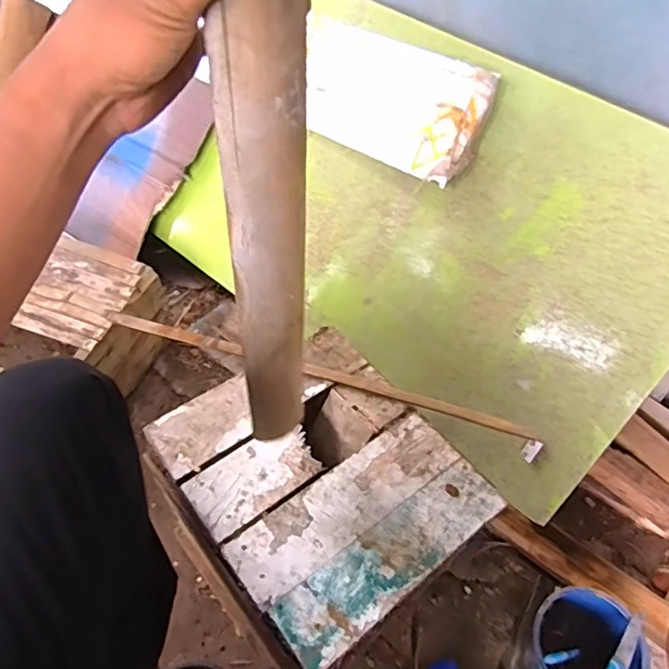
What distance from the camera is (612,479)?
0.966m

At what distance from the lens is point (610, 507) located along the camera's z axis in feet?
3.288

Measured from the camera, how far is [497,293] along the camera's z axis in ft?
3.011

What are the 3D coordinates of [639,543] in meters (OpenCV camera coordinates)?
(0.540, 0.370, 0.952)

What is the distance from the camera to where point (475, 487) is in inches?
25.32

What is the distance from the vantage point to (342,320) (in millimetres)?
1070

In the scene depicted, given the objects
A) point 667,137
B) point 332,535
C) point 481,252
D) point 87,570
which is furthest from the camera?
point 481,252

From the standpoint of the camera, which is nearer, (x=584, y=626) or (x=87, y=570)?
(x=87, y=570)

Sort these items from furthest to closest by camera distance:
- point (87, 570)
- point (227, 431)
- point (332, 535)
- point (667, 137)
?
point (667, 137) → point (227, 431) → point (332, 535) → point (87, 570)

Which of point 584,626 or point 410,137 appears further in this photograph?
point 410,137

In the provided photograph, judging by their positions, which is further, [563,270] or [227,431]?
[563,270]

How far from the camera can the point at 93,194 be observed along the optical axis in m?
1.328

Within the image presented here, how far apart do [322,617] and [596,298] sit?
1.998ft

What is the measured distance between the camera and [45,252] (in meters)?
0.330

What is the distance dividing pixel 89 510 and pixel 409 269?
0.678 metres

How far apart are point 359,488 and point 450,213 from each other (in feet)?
1.741

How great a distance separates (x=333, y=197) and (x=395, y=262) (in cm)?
19.6

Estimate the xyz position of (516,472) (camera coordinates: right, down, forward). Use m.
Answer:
(0.301, 0.229, 0.901)

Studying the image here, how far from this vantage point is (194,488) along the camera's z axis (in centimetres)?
62.8

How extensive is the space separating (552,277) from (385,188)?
332 millimetres

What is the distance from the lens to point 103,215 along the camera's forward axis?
1340 mm

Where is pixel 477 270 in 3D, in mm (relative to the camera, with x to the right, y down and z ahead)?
(239, -104, 938)

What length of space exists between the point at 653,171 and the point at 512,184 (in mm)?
199
